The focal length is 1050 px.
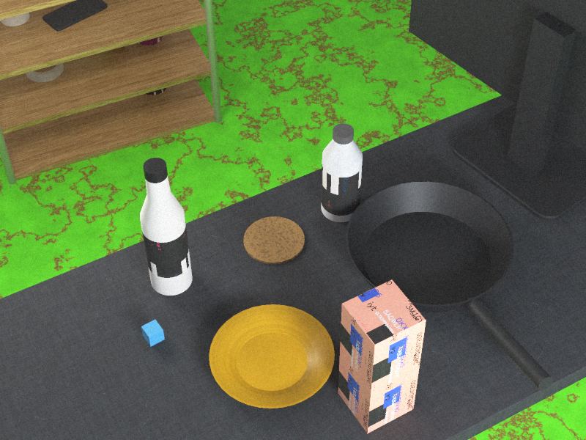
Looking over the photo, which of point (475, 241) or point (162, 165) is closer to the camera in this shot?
point (162, 165)

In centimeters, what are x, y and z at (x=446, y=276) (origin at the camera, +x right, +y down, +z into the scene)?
(22.1, 8.1, 151.4)

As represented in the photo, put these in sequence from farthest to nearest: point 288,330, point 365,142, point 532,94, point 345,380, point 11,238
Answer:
1. point 365,142
2. point 11,238
3. point 532,94
4. point 288,330
5. point 345,380

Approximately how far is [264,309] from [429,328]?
231 millimetres

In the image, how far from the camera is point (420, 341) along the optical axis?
1253mm

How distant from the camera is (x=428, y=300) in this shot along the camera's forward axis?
4.870 feet

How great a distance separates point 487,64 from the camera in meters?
1.64

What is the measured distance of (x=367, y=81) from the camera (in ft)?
9.61

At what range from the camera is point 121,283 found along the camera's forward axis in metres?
1.51

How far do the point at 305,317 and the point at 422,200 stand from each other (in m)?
0.28

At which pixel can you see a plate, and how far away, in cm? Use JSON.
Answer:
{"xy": [272, 356], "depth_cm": 142.2}

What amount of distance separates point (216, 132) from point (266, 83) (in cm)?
23.7

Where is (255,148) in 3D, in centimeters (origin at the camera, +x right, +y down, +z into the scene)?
(-9.9, -18.7, 275.0)

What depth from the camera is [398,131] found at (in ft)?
9.15

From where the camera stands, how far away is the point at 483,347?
1434 mm

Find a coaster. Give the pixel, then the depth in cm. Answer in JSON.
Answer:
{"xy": [274, 240], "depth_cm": 156.3}

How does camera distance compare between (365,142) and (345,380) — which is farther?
(365,142)

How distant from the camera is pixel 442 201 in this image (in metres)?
1.59

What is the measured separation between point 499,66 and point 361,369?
59.1cm
